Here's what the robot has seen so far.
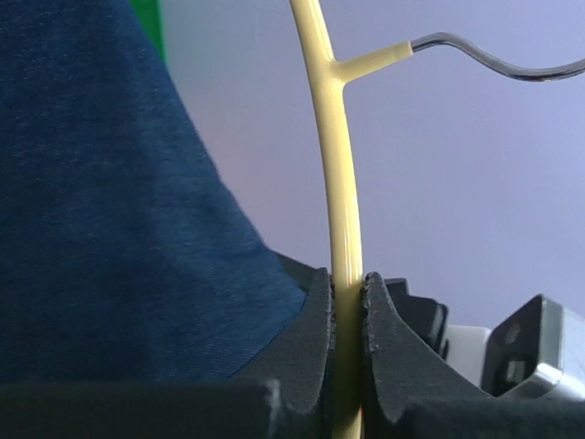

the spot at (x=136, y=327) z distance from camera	17 centimeters
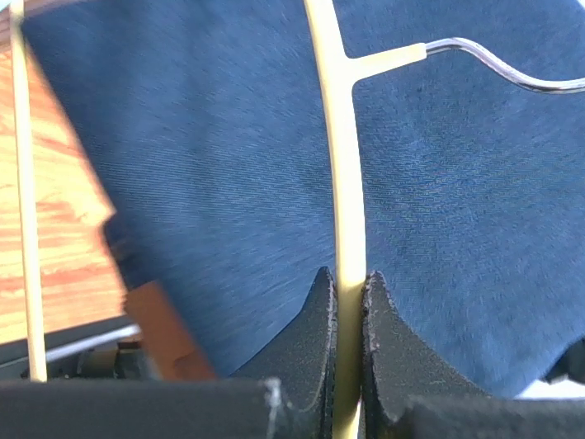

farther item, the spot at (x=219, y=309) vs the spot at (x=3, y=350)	the spot at (x=3, y=350)
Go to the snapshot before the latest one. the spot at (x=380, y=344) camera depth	9 centimeters
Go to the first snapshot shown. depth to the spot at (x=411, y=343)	9 centimeters
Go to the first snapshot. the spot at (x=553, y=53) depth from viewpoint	84 centimeters
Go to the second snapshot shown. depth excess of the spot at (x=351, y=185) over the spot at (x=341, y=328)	3 centimeters
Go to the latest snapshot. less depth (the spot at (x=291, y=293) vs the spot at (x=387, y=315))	the spot at (x=387, y=315)
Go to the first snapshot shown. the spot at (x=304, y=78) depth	97 centimeters
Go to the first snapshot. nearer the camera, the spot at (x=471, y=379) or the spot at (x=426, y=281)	the spot at (x=471, y=379)
